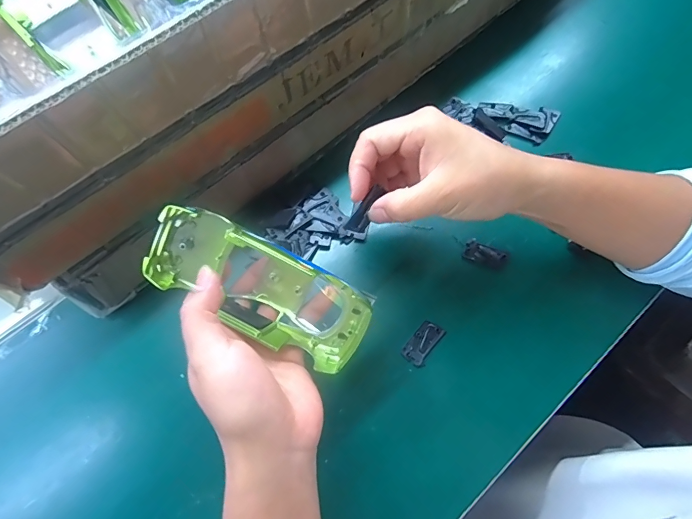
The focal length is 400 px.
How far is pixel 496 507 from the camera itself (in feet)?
1.21

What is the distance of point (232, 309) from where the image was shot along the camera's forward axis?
0.24 metres

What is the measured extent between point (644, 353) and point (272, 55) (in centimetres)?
49.1

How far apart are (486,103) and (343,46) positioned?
154 mm

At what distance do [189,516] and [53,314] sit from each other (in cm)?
17.8

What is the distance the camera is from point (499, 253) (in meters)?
0.31

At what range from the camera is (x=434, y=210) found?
0.23m

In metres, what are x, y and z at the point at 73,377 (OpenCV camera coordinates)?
(-0.198, 0.086, 0.287)

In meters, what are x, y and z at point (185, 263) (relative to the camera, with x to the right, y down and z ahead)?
(-0.101, 0.003, 0.249)

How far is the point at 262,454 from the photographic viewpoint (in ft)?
0.60

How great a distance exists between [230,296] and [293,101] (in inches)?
5.72

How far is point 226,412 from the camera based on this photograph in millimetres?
181

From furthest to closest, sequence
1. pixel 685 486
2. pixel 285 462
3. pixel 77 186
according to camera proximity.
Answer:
pixel 685 486 → pixel 77 186 → pixel 285 462

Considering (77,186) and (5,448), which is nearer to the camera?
(77,186)

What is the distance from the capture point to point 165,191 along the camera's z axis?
0.26 metres

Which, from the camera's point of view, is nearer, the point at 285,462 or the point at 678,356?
the point at 285,462

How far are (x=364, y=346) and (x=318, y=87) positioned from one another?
7.49 inches

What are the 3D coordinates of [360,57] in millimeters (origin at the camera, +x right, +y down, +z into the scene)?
(11, -149, 291)

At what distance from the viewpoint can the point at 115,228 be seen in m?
0.25

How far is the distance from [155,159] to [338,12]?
146 mm

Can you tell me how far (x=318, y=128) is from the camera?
0.32 meters

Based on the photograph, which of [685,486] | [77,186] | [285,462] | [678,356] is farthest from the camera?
[678,356]

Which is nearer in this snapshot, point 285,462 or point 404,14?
point 285,462
